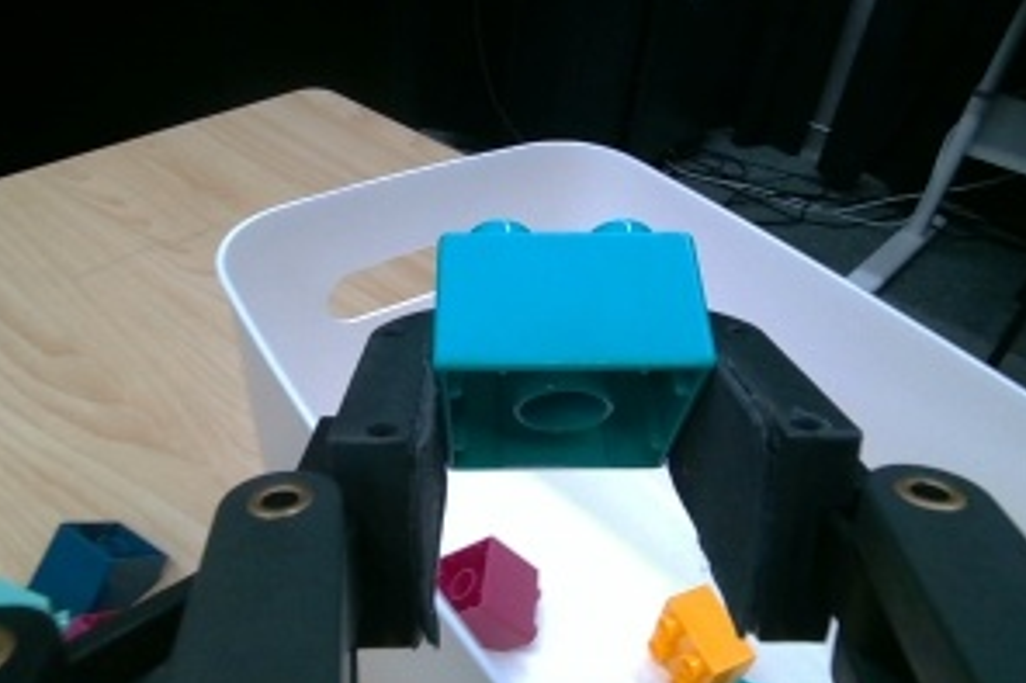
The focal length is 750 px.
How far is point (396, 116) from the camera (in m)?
1.575
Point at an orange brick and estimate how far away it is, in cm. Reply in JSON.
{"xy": [701, 643], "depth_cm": 27.5}
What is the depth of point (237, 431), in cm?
37.7
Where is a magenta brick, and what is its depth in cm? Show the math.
Location: (490, 587)
Edge pixels: (465, 550), (531, 639)
Size in the image = sqrt((531 - 465)^2 + (639 - 550)^2) = 111 px
Physical size: about 4.1 cm
Distance from the camera = focal length * physical size / size in the image = 750 * 4.1 / 111 = 27.7 cm
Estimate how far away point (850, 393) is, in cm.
26.9
